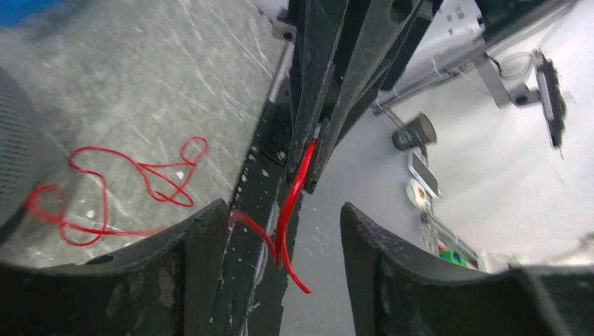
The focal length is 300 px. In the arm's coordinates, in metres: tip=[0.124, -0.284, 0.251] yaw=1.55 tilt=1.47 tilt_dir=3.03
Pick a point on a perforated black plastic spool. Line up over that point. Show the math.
Perforated black plastic spool: pixel (19, 129)
Going straight down, the gripper lands at: (141, 279)
Offset right in the picture ≈ -0.133 m
Offset up in the picture ≈ 0.083 m
Picture right, in the arm's axes = (cos(yaw), sin(yaw)) = (cos(1.55), sin(1.55)) = (0.021, 1.000)
Picture up, in the arm's axes = (-sin(yaw), cos(yaw)) = (-1.000, 0.021)
Move = offset right × picture right + offset up × picture up = -0.133 × (0.021, 1.000) + 0.083 × (-1.000, 0.021) = (-0.086, -0.131) m
Target = tip + move = (0.124, -0.284) + (-0.086, -0.131) = (0.038, -0.415) m
Distance to move = √((-0.086)² + (-0.131)²) = 0.157 m
Lined up before moving (within 0.02 m)? 0.157 ≥ 0.02, so no
